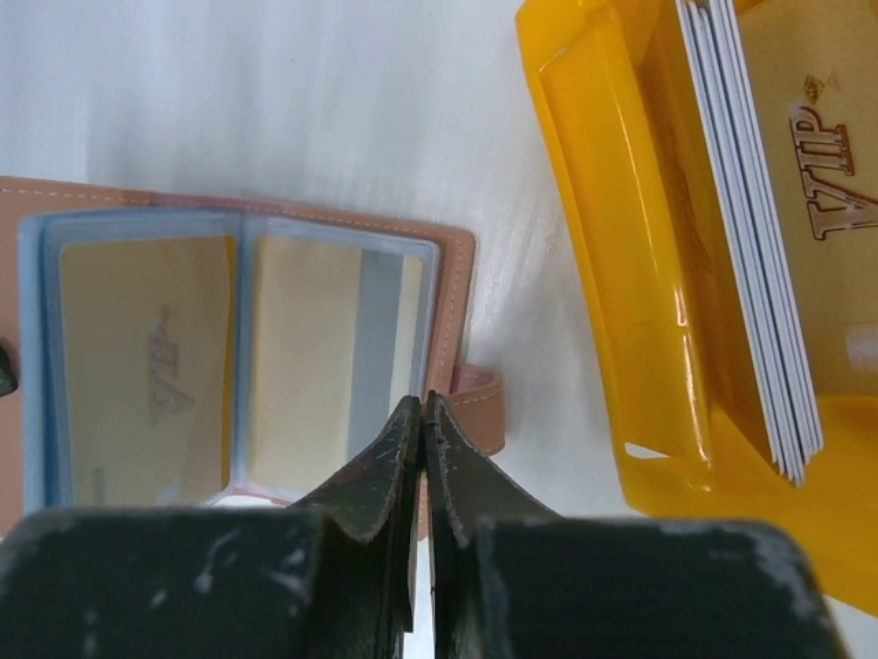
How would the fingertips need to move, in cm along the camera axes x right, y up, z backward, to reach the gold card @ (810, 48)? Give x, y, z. (7.9, 7.8, 4.1)
